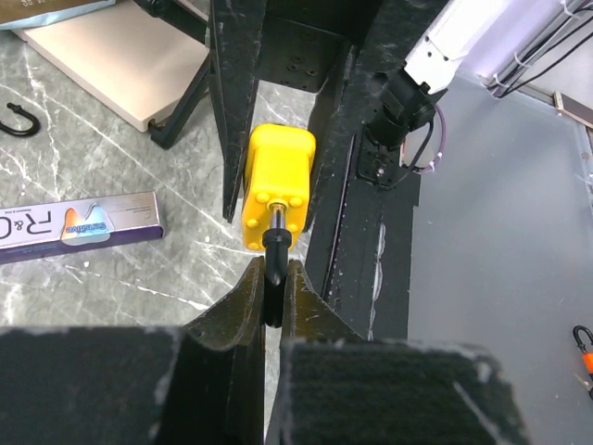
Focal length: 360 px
The distance from the camera to the key at [275, 264] is 12.6 cm.
The padlock at [276, 181] sits 13.6 cm from the camera.
Along the camera's viewing axis, the surface at [558, 218] is 66.9 cm out.
The scene depth at the surface at [249, 250] is 48.2 cm.
From where the picture was taken, the surface at [285, 61] is about 17.5 cm away.
The distance between the lens and the surface at [326, 61] is 17.2 cm.
